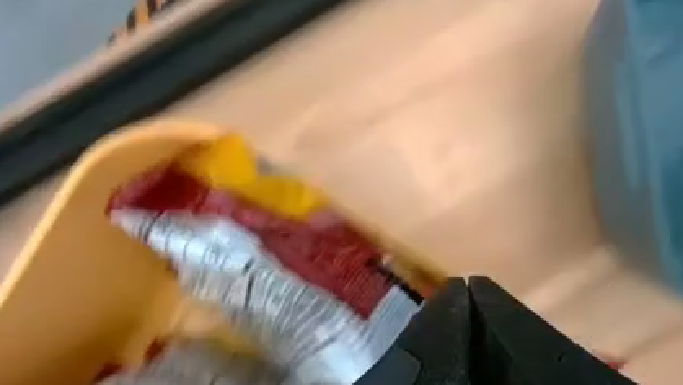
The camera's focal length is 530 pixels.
Please tell me whether pixel (467,22) or pixel (287,201) is farther from the camera. Reply in plain English.
Measured from the camera, the farther of pixel (467,22) and pixel (287,201) is pixel (467,22).

Which one is more distant from the lens: pixel (426,320) or pixel (59,54)? Reply in plain English.
Comparing how far pixel (426,320) and pixel (59,54) are from the camera, the farther is pixel (59,54).

Find the depth of pixel (439,88). A rough figure will do. Reply in plain English.
Along the camera's viewing axis, pixel (439,88) is 23cm out.

More than 10cm between the camera and pixel (48,141)?
Yep.

From the camera, how far is pixel (110,17)? A rough figure will do. Reply in plain English.
The distance from the camera to pixel (110,17) is 115cm.

How far apart, point to point, are pixel (287,201) and pixel (110,17)? A rough figure will do. Reply in plain English.
The distance separating pixel (287,201) and pixel (110,17) is roughly 118cm.

